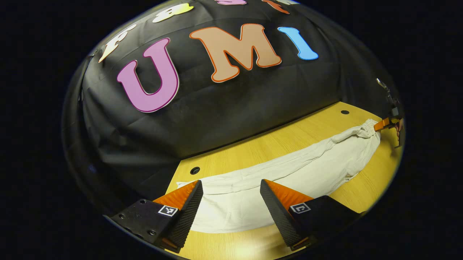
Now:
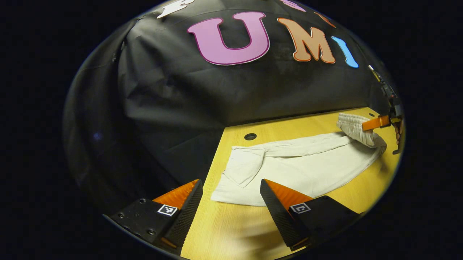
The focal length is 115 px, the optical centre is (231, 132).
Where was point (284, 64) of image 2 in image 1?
[205, 91]
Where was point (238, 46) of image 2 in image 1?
[154, 89]
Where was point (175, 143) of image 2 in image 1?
[144, 179]
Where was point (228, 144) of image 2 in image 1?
[176, 180]
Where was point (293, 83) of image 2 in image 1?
[225, 108]
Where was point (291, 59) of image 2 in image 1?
[212, 82]
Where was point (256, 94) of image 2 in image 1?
[188, 130]
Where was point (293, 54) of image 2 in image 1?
[212, 76]
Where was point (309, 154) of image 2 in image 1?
[235, 194]
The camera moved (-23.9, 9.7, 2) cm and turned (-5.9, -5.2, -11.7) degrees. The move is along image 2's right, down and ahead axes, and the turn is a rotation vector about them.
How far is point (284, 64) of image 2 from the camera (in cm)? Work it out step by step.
Same point in image 1: (205, 91)
Lens distortion: too large to triangulate
Depth ≈ 36.9 cm
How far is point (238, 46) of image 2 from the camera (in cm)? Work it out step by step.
Same point in image 1: (154, 89)
Lens distortion: too large to triangulate
Depth ≈ 32.6 cm
